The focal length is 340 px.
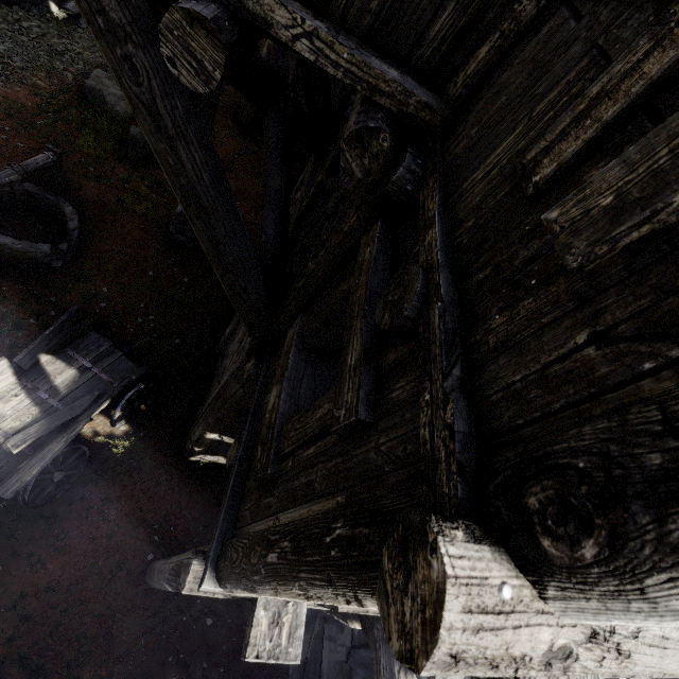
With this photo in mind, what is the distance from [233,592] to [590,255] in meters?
3.13

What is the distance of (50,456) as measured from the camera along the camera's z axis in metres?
5.64

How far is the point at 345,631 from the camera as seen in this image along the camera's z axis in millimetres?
5613

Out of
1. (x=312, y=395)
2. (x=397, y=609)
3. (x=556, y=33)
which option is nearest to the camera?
(x=397, y=609)

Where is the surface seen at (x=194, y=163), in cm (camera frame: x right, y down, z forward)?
(-103, -125, 242)

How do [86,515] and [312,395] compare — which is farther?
[86,515]

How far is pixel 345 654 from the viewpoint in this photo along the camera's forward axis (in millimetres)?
5453

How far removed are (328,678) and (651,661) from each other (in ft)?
20.4

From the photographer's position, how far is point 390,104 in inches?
72.9

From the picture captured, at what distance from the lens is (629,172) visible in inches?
30.5

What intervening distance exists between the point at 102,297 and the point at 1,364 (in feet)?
9.42

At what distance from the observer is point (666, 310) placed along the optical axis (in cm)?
71

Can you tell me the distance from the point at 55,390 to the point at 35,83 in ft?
32.3

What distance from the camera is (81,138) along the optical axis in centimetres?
981

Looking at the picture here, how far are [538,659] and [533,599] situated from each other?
0.43 feet

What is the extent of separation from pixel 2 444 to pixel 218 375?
3.67 meters

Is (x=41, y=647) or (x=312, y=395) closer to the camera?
(x=312, y=395)

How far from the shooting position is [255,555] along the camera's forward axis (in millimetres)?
2117

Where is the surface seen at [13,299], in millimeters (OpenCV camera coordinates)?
(-7260, -885, 7555)

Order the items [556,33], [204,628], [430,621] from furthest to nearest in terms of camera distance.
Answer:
[204,628], [556,33], [430,621]

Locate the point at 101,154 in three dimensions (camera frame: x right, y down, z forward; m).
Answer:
(-6.98, -5.43, 9.95)

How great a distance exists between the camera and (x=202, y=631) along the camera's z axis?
21.2 ft
